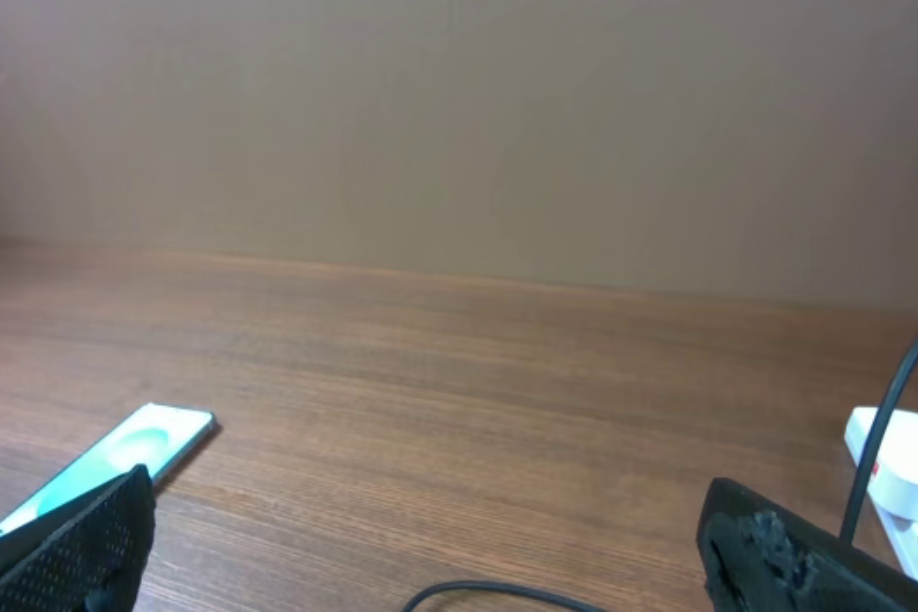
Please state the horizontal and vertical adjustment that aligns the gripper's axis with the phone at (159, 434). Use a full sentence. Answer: In the tool frame, pointing the fingers straight at the phone at (159, 434) calls for a shift of 19.3cm left and 18.6cm down.
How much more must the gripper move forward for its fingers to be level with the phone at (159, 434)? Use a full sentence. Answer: For the fingertips to be even with the phone at (159, 434), the arm must advance 25.2cm.
